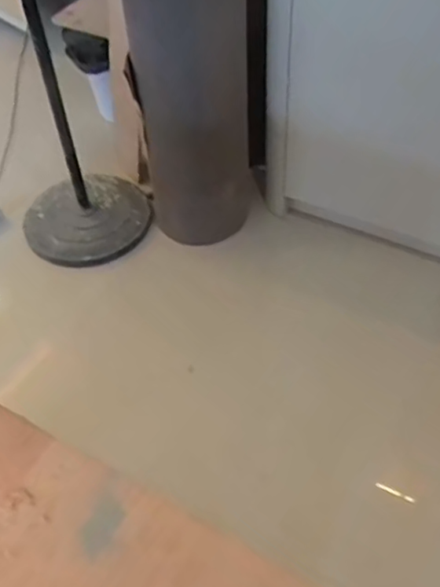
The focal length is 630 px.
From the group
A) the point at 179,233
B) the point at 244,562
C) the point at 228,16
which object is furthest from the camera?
the point at 179,233

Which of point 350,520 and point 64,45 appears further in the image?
point 64,45

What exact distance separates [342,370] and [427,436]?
11.23 inches

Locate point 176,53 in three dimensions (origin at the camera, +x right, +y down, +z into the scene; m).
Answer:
(-0.113, -0.623, 1.627)

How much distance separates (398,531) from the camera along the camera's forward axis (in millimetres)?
1745

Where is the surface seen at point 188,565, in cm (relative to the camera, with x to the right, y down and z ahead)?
(-3.2, 27.3, 63.6)

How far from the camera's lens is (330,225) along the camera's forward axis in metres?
2.071

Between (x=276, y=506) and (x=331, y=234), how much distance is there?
883 millimetres

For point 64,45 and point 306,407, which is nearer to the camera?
point 306,407

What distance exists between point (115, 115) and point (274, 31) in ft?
2.631

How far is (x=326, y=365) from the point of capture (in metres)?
1.776

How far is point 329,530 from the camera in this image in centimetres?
180.1

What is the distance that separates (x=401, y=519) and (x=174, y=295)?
91.5 centimetres

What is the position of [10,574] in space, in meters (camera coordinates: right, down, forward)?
(-0.209, 0.281, 0.642)

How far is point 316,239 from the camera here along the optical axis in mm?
2125

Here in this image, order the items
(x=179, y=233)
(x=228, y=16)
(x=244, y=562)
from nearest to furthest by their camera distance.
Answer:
(x=244, y=562)
(x=228, y=16)
(x=179, y=233)

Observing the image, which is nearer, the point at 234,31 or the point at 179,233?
the point at 234,31

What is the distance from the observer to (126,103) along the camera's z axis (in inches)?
87.38

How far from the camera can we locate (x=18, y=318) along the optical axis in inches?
80.98

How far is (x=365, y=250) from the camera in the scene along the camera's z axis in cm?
203.6

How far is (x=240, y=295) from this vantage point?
6.132 ft

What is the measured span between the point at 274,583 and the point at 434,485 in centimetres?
122.4

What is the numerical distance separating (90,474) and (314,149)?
57.07 inches
